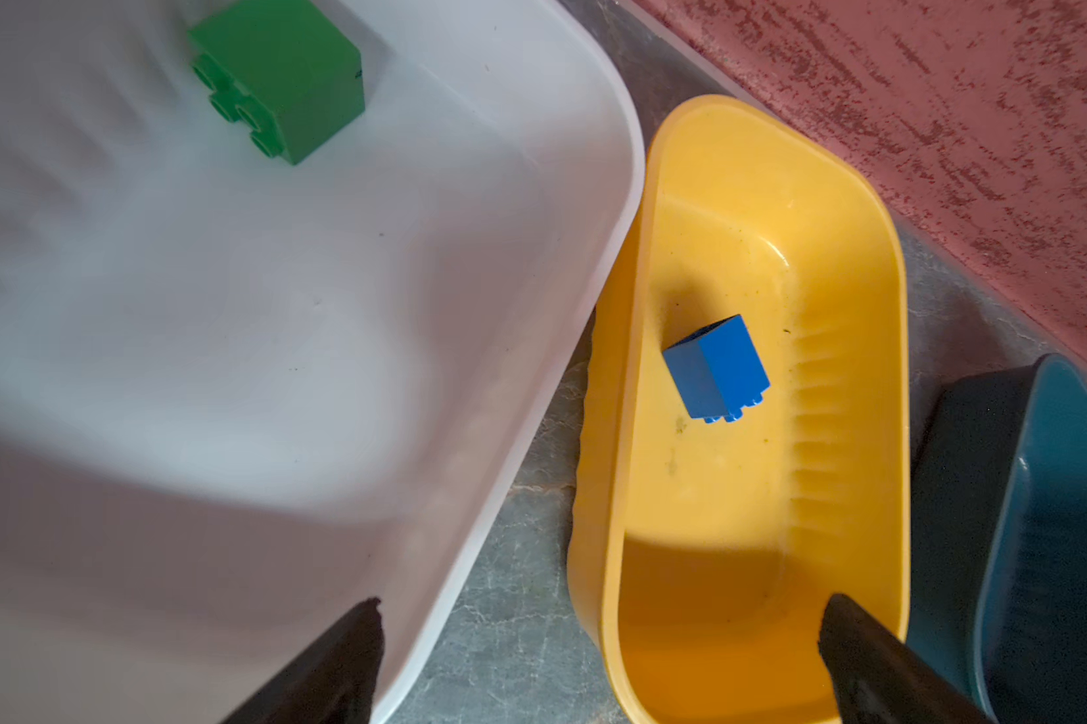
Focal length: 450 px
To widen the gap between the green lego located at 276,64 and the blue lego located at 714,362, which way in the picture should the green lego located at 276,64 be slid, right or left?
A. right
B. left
B
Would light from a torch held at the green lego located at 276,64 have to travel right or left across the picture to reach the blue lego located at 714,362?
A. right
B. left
A
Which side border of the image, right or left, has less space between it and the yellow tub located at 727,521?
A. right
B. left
A
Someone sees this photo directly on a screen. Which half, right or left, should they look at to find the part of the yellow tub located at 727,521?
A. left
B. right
B
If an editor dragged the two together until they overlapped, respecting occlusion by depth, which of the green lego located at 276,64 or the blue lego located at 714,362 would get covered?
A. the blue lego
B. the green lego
A
